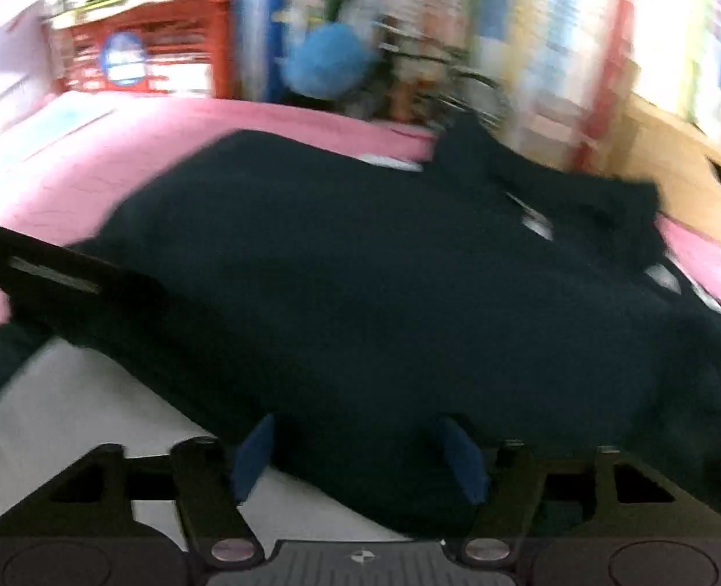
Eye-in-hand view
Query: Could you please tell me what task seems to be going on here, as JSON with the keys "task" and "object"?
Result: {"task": "handling or folding clothing", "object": "dark garment"}
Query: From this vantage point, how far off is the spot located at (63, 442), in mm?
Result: 137
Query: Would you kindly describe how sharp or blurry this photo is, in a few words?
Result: Rather blurry, especially the background
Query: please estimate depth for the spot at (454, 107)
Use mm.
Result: 351
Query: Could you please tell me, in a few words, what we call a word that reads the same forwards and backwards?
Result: A palindrome
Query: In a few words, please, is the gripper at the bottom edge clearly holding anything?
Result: No, its jaws look open
